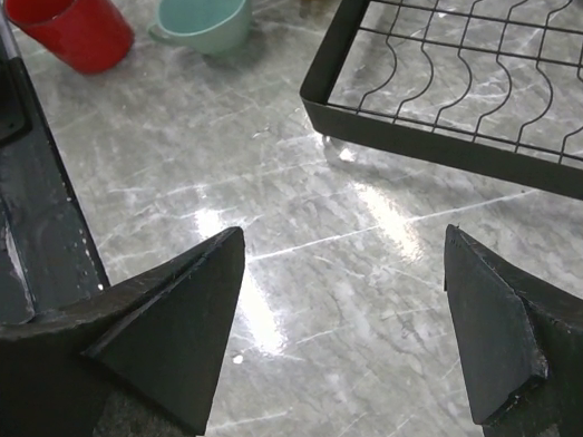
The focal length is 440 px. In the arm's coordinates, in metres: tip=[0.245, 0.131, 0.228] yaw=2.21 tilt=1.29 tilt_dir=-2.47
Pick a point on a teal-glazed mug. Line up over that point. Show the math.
Teal-glazed mug: pixel (204, 13)
Spot straight below the gripper: (390, 317)
Gap right in the picture ≈ -0.190 m
Gap up in the picture ≈ 0.314 m
Picture right, in the arm's axes = (cos(yaw), sin(yaw)) = (cos(2.21), sin(2.21)) = (-0.597, 0.803)
Picture up, in the arm's axes = (-sin(yaw), cos(yaw)) = (-0.803, -0.597)
Move = gap right × picture right + gap up × picture up = -0.190 × (-0.597, 0.803) + 0.314 × (-0.803, -0.597) = (-0.139, -0.340) m
Target = tip + move = (0.245, 0.131) + (-0.139, -0.340) = (0.106, -0.209) m
Distance to move = √((-0.139)² + (-0.340)²) = 0.367 m
Lined up already (within 0.02 m)? 0.367 ≥ 0.02, so no
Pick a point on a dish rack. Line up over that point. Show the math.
Dish rack: pixel (468, 57)
Spot straight below the gripper: (390, 317)
Gap right in the picture ≈ 0.084 m
Gap up in the picture ≈ 0.243 m
Picture right, in the arm's axes = (cos(yaw), sin(yaw)) = (cos(2.21), sin(2.21)) = (-0.597, 0.803)
Picture up, in the arm's axes = (-sin(yaw), cos(yaw)) = (-0.803, -0.597)
Move = gap right × picture right + gap up × picture up = 0.084 × (-0.597, 0.803) + 0.243 × (-0.803, -0.597) = (-0.245, -0.078) m
Target = tip + move = (0.245, 0.131) + (-0.245, -0.078) = (0.000, 0.053) m
Distance to move = √((-0.245)² + (-0.078)²) = 0.257 m
Lined up already (within 0.02 m)? 0.257 ≥ 0.02, so no
